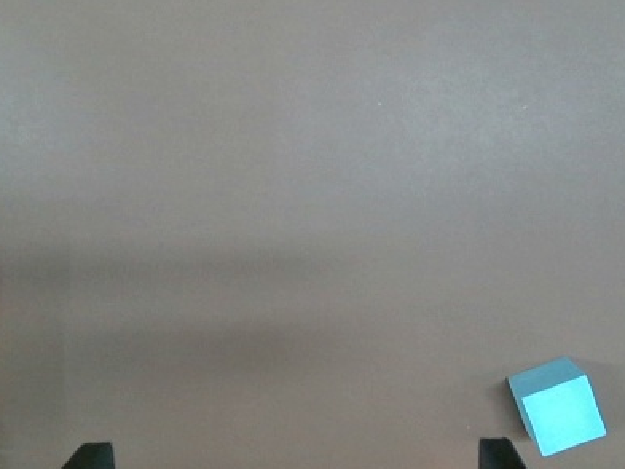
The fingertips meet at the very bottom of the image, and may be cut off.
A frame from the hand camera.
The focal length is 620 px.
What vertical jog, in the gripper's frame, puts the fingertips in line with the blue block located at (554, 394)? down 13.9 centimeters
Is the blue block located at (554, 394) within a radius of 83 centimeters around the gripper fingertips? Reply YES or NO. YES
